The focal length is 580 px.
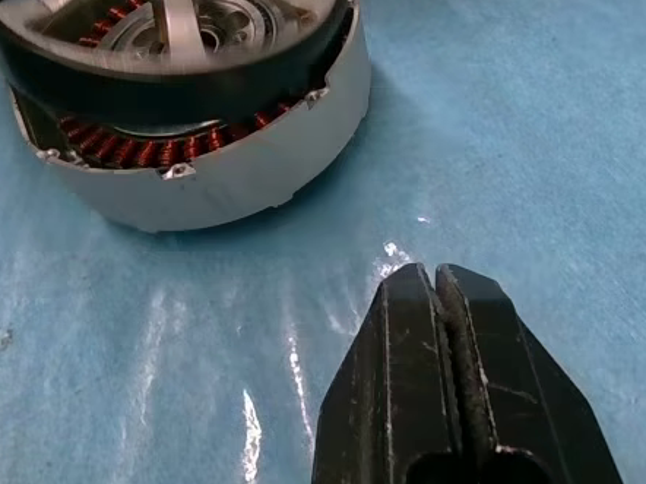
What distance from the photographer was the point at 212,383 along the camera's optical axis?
137 mm

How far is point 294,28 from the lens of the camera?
132 mm

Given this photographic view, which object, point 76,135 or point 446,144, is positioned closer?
point 76,135

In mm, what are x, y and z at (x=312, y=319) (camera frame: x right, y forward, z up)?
(-2, 140, -19)

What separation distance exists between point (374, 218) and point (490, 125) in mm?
43

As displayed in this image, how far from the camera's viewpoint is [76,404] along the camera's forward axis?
0.141 meters

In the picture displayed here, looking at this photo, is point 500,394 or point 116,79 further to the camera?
point 116,79

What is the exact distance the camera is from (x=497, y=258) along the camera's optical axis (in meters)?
0.138

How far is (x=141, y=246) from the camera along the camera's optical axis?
6.32 inches

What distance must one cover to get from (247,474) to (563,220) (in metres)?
0.094

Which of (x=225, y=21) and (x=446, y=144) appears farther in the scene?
(x=446, y=144)

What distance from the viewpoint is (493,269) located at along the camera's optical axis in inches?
5.38

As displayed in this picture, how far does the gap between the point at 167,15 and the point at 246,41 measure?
20mm

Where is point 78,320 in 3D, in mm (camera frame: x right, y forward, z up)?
(-62, 152, -20)

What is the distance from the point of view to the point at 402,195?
15.2 centimetres

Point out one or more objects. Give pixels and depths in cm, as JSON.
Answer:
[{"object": "dark round metal spoked rotor", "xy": [160, 2], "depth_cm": 13.7}, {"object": "silver round motor housing", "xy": [219, 163], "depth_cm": 13.0}]

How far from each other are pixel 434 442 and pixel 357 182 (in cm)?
10.5

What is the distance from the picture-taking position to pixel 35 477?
0.133 meters
